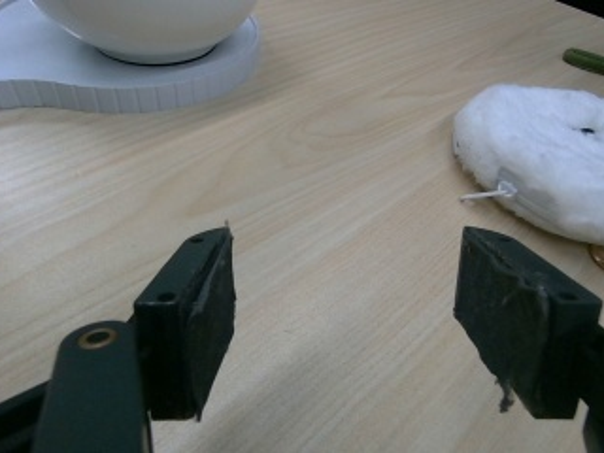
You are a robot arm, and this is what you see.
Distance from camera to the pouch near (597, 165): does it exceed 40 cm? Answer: No.
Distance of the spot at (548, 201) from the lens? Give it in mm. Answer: 182
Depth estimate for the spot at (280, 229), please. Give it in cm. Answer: 18.1
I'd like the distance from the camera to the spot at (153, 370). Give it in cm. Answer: 7.1
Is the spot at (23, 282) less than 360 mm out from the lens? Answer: Yes.
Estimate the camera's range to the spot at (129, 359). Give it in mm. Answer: 62
